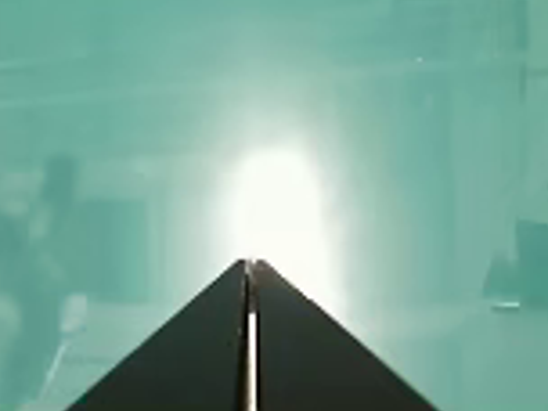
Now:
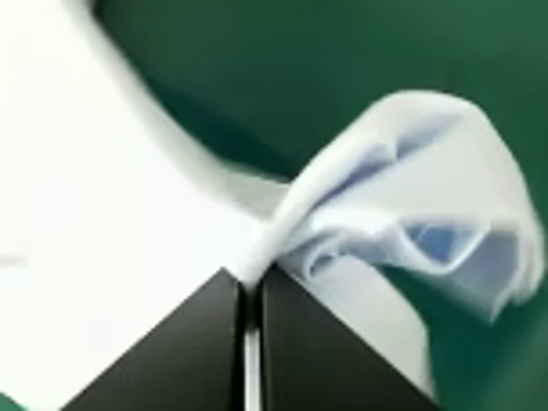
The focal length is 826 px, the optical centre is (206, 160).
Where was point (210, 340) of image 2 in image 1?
on the gripper
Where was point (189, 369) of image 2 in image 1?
on the gripper
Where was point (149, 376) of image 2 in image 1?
on the gripper
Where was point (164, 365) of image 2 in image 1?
on the gripper
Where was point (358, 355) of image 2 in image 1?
on the gripper
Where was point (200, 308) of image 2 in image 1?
on the gripper
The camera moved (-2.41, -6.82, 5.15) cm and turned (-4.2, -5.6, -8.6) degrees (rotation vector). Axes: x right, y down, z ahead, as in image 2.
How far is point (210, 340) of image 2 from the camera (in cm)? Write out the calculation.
In image 1: it moves with the camera, so can't triangulate
Estimated depth ≈ 12.7 cm
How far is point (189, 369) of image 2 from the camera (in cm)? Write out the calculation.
In image 1: it moves with the camera, so can't triangulate
Estimated depth ≈ 11.7 cm
